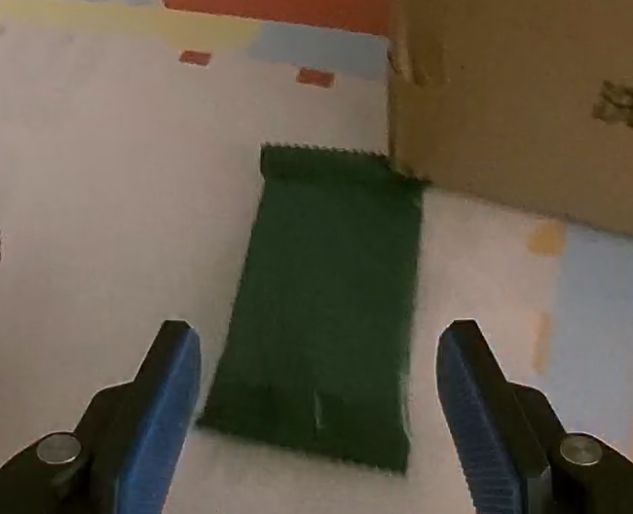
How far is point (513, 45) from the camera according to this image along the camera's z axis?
11.8 cm

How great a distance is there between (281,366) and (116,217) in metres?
0.079

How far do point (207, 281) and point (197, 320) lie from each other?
0.012m

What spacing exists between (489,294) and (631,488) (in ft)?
0.317

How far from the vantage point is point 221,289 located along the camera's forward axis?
0.173 m

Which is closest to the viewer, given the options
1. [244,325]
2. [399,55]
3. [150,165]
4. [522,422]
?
[522,422]

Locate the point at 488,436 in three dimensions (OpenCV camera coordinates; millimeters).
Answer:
(26, 28, 87)

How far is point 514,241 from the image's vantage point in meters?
0.170

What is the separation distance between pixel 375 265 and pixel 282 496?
0.066 m

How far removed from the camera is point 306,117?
200 millimetres

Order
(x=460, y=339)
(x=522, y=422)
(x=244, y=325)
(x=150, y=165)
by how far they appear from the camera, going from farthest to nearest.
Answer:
(x=150, y=165) > (x=244, y=325) > (x=460, y=339) > (x=522, y=422)

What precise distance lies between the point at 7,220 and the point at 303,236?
109 millimetres

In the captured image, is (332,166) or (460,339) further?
(332,166)

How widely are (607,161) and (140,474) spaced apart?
12.6 cm

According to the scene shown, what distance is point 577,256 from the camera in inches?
6.49

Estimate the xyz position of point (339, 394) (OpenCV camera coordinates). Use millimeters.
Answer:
(6, 34, 146)

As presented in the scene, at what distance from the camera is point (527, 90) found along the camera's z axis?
0.420 feet

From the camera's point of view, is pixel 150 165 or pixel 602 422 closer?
pixel 602 422

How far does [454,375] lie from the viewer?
4.20 inches

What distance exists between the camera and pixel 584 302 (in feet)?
0.519

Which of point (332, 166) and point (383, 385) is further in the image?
point (332, 166)

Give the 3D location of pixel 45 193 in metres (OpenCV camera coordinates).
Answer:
(-0.096, -0.020, 0.197)

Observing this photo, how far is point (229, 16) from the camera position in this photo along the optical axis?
233 millimetres
